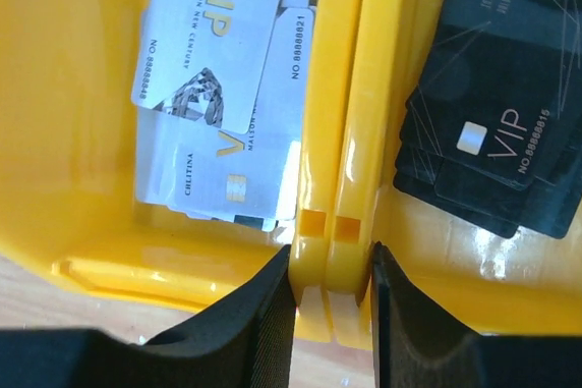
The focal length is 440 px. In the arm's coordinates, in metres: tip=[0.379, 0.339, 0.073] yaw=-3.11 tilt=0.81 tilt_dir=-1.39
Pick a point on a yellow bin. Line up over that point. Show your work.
Yellow bin: pixel (27, 112)
Going straight down, the gripper lands at: (335, 258)
Error right in the picture ≈ -0.105 m
Error up in the picture ≈ 0.050 m
Picture right, in the arm's axes = (cos(yaw), sin(yaw)) = (cos(-3.11), sin(-3.11)) = (-1.000, -0.032)
Picture up, in the arm's axes = (-sin(yaw), cos(yaw)) = (0.032, -1.000)
Move = error right * picture right + error up * picture up = -0.105 * (-1.000, -0.032) + 0.050 * (0.032, -1.000) = (0.107, -0.047) m
New position = tip + move = (0.379, 0.339) + (0.107, -0.047) = (0.486, 0.292) m
Length of the move = sqrt(0.107^2 + (-0.047)^2) = 0.117 m
Already lined up (within 0.02 m)? 0.117 >= 0.02, so no
